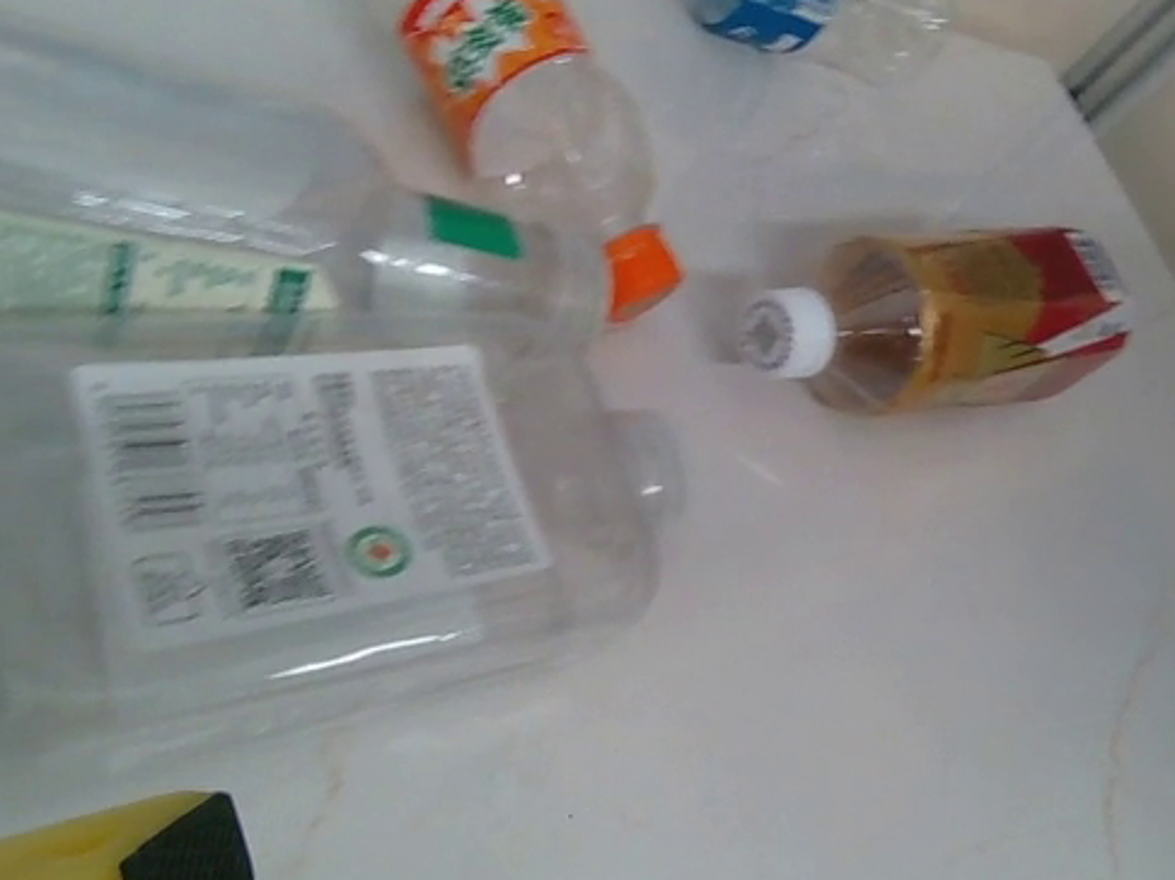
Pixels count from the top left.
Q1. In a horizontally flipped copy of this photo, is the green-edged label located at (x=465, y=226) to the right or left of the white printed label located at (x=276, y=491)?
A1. Left.

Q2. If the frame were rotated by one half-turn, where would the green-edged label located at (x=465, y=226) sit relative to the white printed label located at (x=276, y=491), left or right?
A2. Left.

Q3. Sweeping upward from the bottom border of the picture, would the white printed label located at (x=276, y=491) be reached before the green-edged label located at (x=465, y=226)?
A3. Yes.

